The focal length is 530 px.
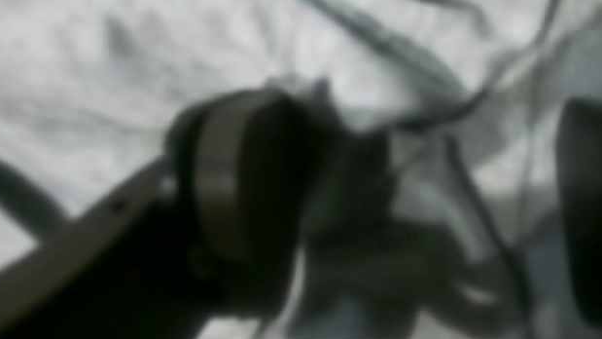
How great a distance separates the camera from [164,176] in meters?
0.090

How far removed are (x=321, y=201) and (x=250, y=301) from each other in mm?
27

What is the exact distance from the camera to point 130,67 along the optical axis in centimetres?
12.6

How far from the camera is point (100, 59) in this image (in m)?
0.127

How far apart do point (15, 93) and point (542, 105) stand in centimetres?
11.6

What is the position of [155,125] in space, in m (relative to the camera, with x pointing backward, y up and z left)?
(-0.129, 0.010, 0.031)

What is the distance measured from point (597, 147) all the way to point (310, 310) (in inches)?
2.77

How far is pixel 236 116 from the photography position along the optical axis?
0.298ft

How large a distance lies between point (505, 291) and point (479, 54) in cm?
4.8

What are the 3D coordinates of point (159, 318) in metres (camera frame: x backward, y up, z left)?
(-0.086, -0.022, 0.020)

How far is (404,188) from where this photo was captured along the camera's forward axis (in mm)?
107

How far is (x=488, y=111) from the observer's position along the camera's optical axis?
0.099 metres

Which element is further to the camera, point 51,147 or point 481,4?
point 51,147

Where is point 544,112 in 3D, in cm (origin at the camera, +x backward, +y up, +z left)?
(-9.5, 1.1, -4.6)

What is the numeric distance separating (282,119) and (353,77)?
0.054 feet

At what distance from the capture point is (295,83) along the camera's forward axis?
0.113m

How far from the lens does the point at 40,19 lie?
135 mm

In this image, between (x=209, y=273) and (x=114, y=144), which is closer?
(x=209, y=273)

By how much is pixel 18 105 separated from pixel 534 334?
12.6cm

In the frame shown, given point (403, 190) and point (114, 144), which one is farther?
point (114, 144)

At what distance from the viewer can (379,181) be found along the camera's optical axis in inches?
4.28
